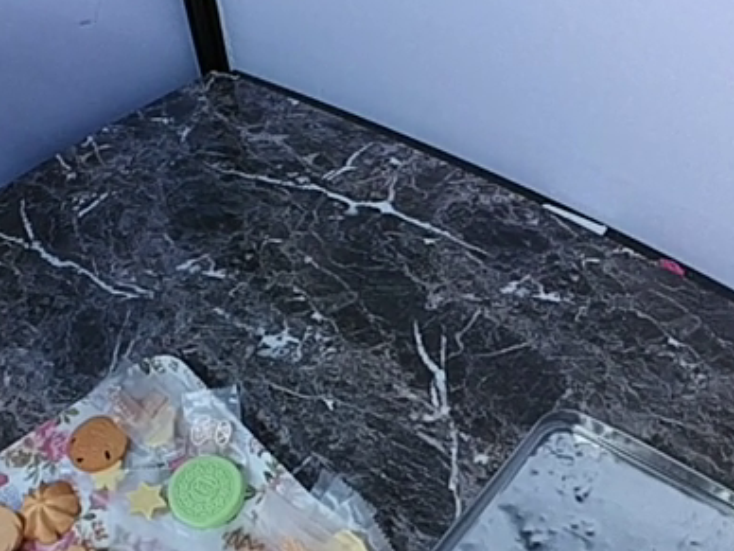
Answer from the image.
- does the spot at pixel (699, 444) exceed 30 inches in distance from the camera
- no
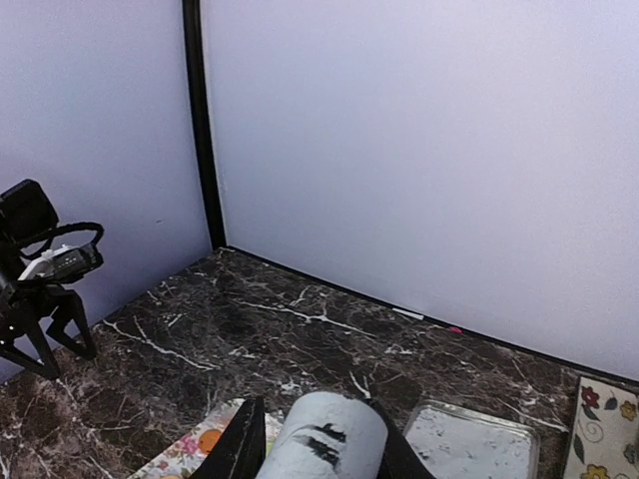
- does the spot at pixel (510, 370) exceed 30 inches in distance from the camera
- no
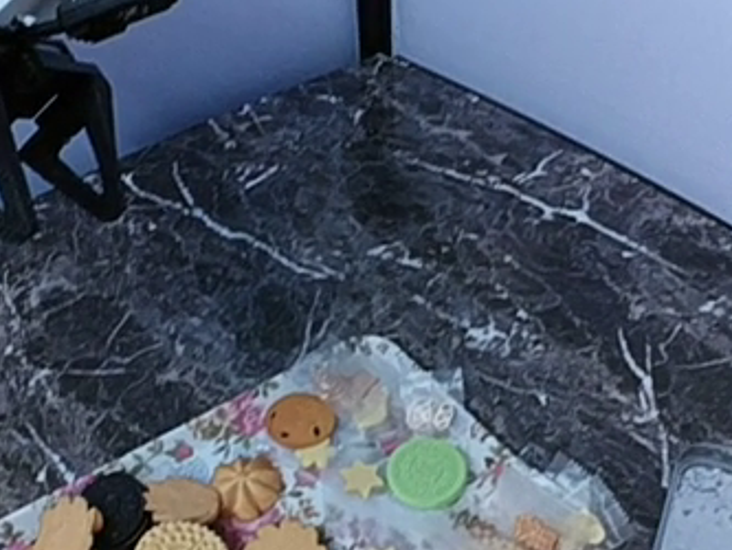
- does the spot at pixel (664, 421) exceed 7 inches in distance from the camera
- yes
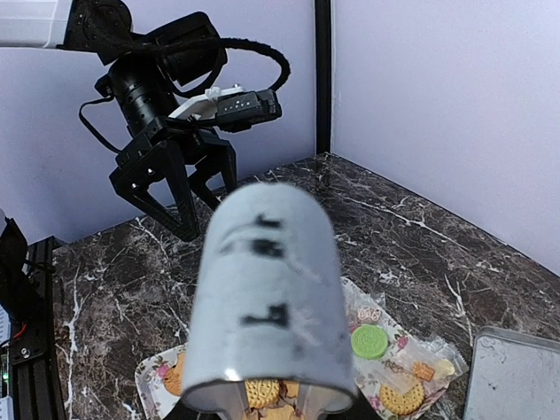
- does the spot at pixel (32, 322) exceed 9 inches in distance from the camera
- yes
